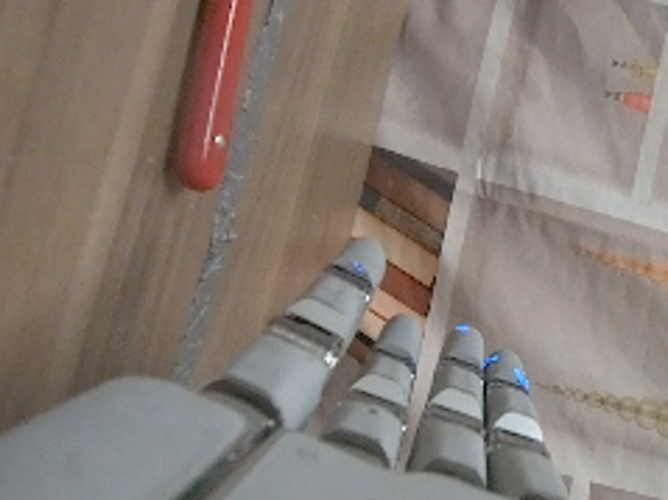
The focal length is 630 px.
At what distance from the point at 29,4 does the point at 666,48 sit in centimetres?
49.7

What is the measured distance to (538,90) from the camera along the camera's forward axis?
52.7 cm

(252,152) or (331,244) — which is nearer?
(252,152)

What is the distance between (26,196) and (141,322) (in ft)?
0.240

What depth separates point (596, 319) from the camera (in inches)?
19.46

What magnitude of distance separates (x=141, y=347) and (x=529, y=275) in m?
0.352

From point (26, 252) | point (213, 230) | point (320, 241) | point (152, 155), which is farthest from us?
point (320, 241)

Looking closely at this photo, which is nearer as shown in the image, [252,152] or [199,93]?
[199,93]

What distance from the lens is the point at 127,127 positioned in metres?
0.210

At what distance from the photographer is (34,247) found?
18.3 cm

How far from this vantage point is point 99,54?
0.191 m

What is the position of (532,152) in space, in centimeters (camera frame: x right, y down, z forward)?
(17.0, -7.8, 52.1)

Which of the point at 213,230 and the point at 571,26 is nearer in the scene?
the point at 213,230

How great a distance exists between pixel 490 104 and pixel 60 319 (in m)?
0.418

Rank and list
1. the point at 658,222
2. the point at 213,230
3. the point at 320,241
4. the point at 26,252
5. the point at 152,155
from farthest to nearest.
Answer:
1. the point at 658,222
2. the point at 320,241
3. the point at 213,230
4. the point at 152,155
5. the point at 26,252

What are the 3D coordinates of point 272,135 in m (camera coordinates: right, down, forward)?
(-0.024, -0.048, 0.321)

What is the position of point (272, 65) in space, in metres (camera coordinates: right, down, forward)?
(-0.022, -0.074, 0.303)

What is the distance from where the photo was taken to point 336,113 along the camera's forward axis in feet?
1.375

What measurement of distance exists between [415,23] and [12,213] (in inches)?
17.55

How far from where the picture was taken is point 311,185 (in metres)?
0.404

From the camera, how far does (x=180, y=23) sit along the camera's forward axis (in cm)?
22.6

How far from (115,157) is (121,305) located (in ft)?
0.151

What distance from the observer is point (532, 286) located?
1.670ft
